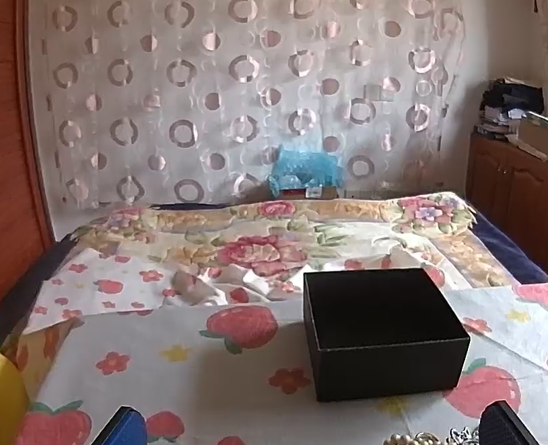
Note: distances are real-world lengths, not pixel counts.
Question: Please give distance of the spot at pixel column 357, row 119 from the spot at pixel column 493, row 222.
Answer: Straight-line distance, the spot at pixel column 357, row 119 to the spot at pixel column 493, row 222: 3.0 ft.

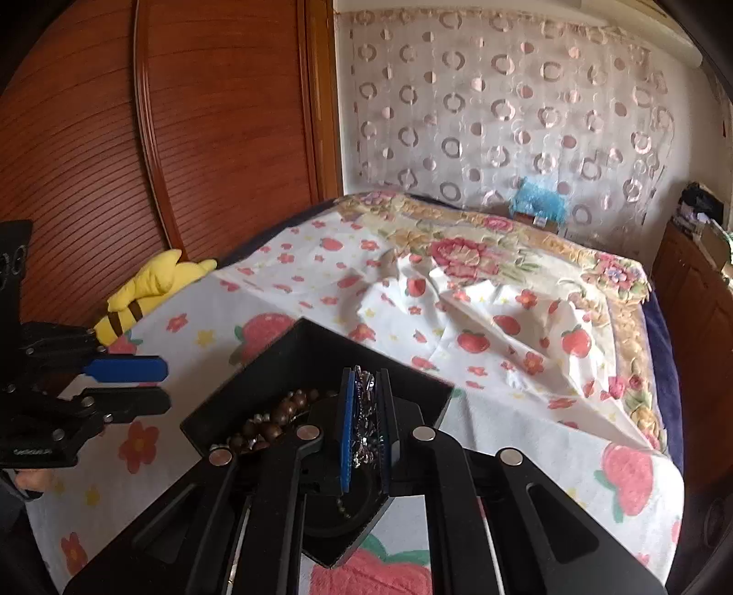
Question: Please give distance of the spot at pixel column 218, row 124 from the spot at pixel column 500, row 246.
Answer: Straight-line distance, the spot at pixel column 218, row 124 to the spot at pixel column 500, row 246: 3.6 ft.

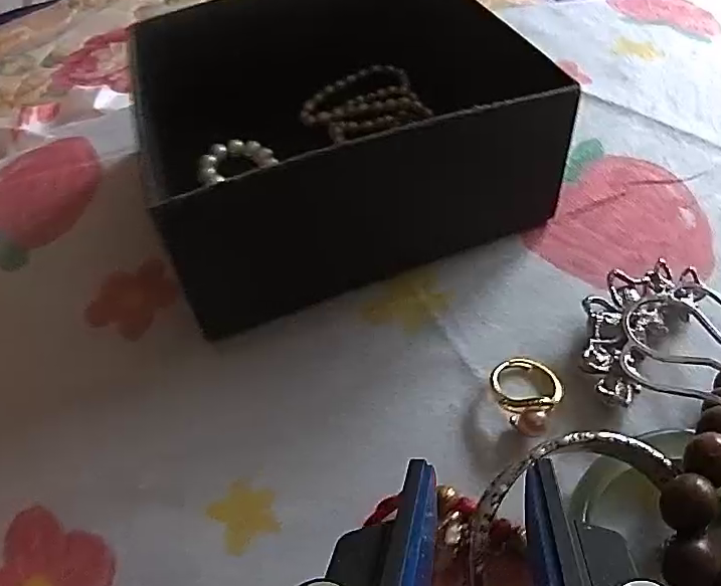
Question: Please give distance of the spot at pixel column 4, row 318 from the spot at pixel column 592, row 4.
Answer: Straight-line distance, the spot at pixel column 4, row 318 to the spot at pixel column 592, row 4: 1.2 ft.

